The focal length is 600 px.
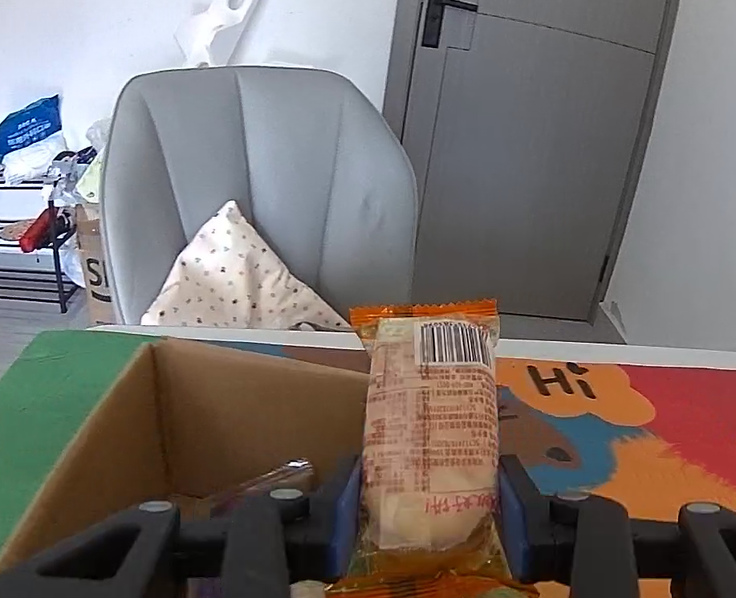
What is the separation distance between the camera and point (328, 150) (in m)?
0.865

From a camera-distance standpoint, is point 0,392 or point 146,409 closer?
point 146,409

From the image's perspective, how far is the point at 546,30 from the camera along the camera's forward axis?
1635 millimetres

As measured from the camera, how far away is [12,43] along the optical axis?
1.597 meters

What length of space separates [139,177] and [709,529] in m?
0.725

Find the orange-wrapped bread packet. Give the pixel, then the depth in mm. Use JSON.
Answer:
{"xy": [428, 433], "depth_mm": 144}

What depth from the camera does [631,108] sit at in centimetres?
173.9

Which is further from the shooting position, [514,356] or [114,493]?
[514,356]

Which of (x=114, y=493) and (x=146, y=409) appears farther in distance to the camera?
(x=146, y=409)

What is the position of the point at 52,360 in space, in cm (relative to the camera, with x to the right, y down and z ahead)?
(-24.2, 4.4, 41.0)

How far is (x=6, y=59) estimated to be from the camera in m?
1.619

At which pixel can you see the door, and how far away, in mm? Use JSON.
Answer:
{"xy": [542, 55], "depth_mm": 1672}

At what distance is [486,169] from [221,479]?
1.691 meters

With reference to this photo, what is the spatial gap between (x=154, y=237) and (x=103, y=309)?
43.09 inches

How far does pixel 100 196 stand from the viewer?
0.664 metres

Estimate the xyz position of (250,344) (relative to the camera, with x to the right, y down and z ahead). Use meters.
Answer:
(-0.092, 0.035, 0.461)

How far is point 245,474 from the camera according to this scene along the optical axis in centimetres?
28.6

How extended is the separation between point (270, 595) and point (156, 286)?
0.692 metres

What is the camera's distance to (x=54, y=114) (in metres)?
1.678
